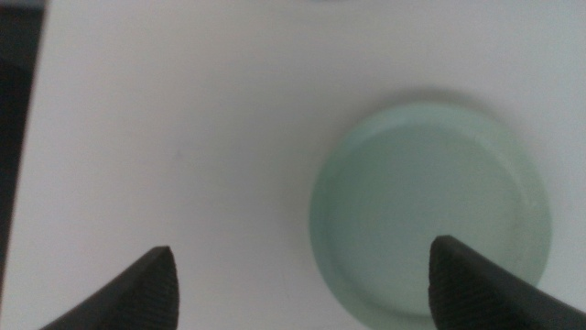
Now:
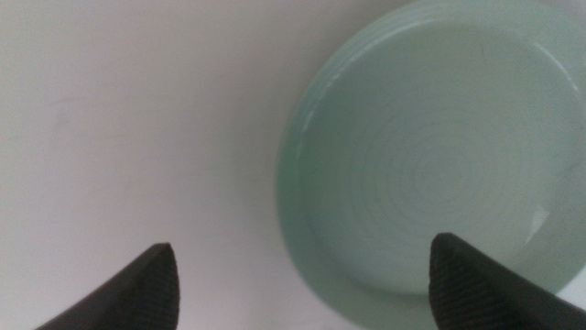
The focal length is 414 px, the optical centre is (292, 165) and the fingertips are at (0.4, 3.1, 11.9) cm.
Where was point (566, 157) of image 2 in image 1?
[511, 218]
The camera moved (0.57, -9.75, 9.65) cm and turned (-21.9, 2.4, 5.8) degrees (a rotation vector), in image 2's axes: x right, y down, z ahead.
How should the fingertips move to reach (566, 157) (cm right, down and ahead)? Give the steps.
Match in image 1: (511, 218)
Lens distortion: small
Without the rotation = (511, 218) rotated by (21.9, -2.4, -5.8) degrees = (492, 36)
Disparity in y = 36 - 157 = -121 px
Pixels from centre = 36 - 165 = -129 px
Depth = (focal length × move down - pixels from centre × move ahead) / disparity = (414 × (-9.75) - (-129) × 9.65) / (-121) = (-4036.5 - (-1244.85)) / (-121) = -2791.65 / (-121) = 23.1 cm
Right of the camera = (x - centre x) × depth / focal length = (566 - 292) × 23.1 / 414 = 15.3 cm
Down from the camera = (y - centre y) × depth / focal length = (157 - 165) × 23.1 / 414 = -0.4 cm
Offset = (right, down, depth) - fingertips = (15.3, -0.4, 23.1) - (0.4, 3.1, 11.9) = (14.9, -3.5, 11.2) cm
Between the fingers? no
